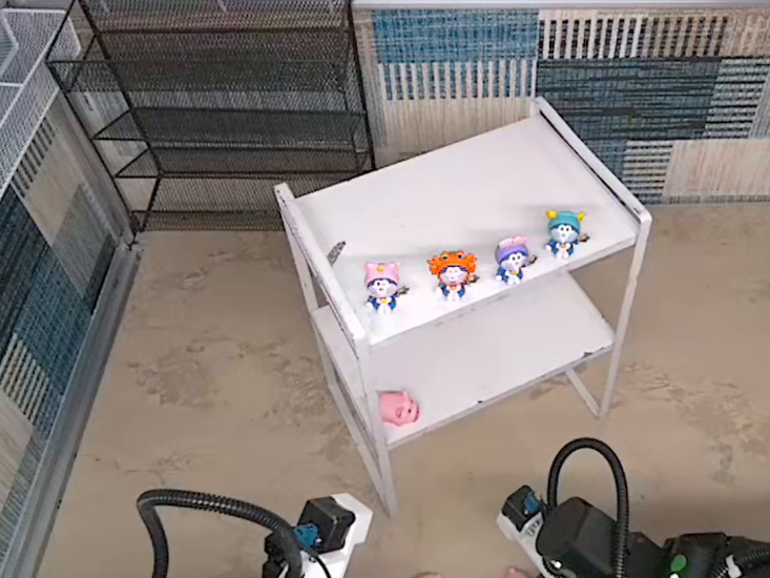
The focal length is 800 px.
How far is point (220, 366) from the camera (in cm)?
106.7
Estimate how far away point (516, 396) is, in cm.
84.9
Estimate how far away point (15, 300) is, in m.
0.984
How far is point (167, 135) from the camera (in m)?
1.155
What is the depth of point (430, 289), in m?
0.702
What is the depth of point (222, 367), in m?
1.069
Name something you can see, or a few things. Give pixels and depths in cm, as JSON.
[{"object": "purple penguin toy", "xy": [512, 254], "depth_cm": 68.3}, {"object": "orange-haired doll figure", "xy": [453, 270], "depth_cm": 67.1}, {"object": "pink-haired doll figure", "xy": [381, 287], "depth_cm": 66.6}, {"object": "teal penguin toy", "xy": [564, 228], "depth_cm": 70.1}, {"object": "white two-tier shelf", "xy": [457, 272], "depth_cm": 67.2}, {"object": "black wire mesh shelf", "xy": [198, 107], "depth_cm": 111.9}]
